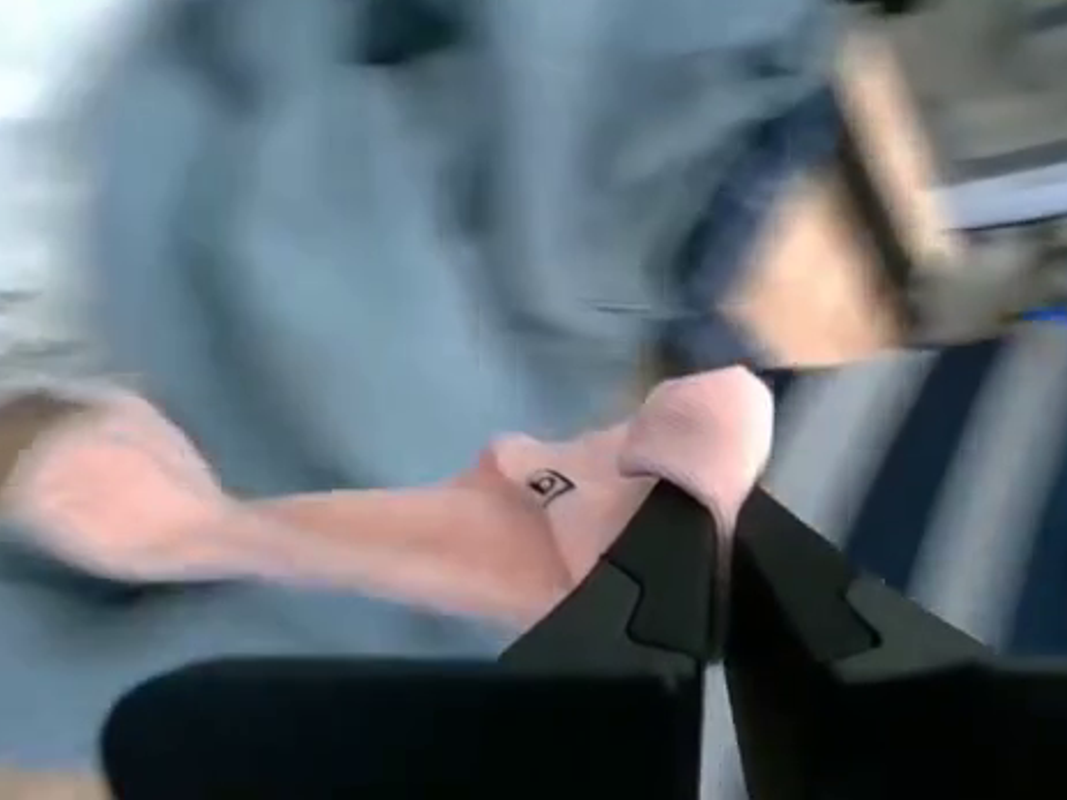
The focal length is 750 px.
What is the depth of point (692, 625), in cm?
6.3
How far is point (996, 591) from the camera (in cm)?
28.4
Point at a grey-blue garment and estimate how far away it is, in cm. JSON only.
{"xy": [392, 224], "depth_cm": 32.2}
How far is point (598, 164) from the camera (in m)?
0.387
